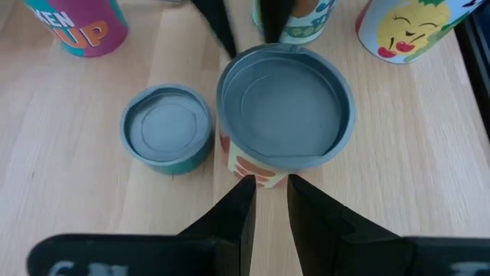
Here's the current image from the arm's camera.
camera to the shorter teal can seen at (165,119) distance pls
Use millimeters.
About 188 millimeters.
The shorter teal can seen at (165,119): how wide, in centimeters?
It's about 6.4 centimeters across.
